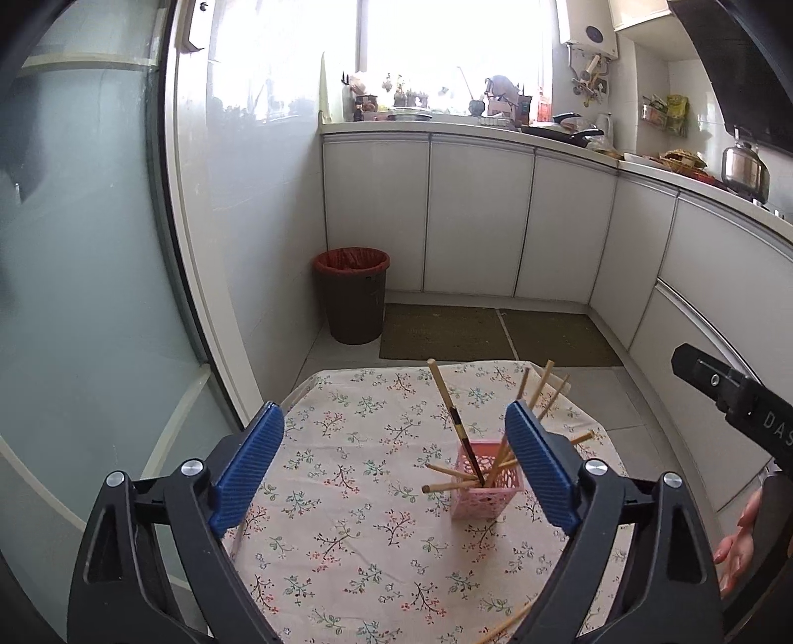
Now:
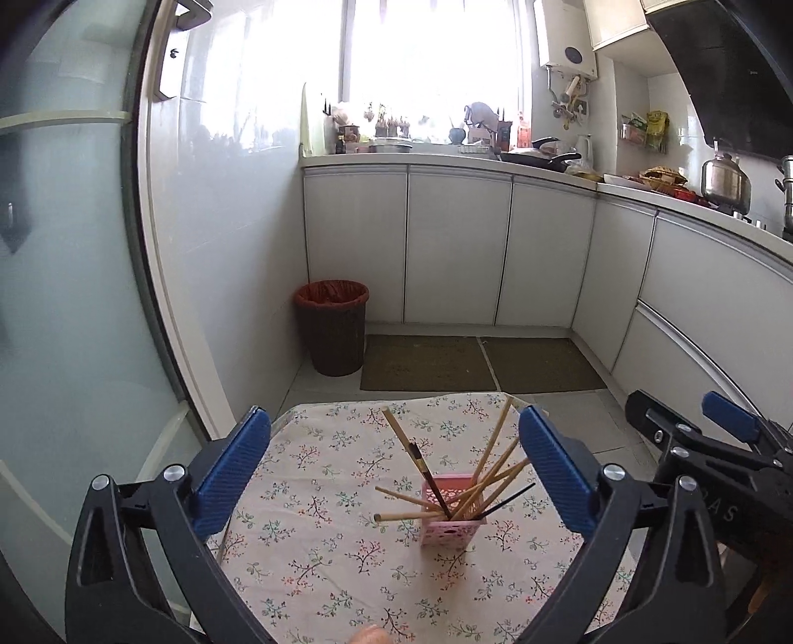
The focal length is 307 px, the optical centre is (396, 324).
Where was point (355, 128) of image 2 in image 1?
[373, 97]
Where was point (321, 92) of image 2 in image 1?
[339, 62]
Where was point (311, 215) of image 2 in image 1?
[330, 182]
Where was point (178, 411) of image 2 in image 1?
[199, 375]
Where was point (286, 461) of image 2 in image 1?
[310, 428]
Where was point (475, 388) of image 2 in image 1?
[495, 359]
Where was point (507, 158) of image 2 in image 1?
[528, 131]
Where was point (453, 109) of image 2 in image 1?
[473, 82]
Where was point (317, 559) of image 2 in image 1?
[345, 532]
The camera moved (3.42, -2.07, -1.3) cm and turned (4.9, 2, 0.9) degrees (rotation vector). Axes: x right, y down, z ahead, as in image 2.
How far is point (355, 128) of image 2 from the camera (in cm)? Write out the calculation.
Match in image 1: (373, 97)
Lens distortion: too large to triangulate
Depth by eye ≈ 140.9 cm
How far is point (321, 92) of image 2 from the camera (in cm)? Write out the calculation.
Match in image 1: (339, 62)
Lens distortion: too large to triangulate
Depth by eye ≈ 107.7 cm
